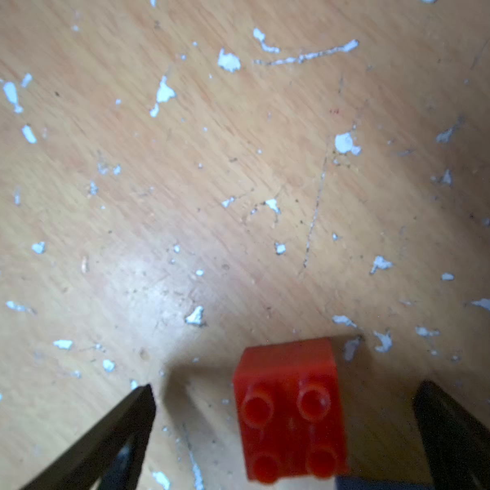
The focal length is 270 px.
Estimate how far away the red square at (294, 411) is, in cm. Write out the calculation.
Real size ≈ 2.9 cm
Opposite edges: (238, 419), (341, 406)
Apparent size = √((341 - 238)² + (419 - 406)²) = 104 px
Distance from the camera = focal length · real size / apparent size = 270 · 2.9 / 104 = 7.5 cm
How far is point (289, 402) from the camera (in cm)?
8.0
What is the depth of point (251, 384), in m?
0.081
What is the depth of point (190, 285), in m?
0.101
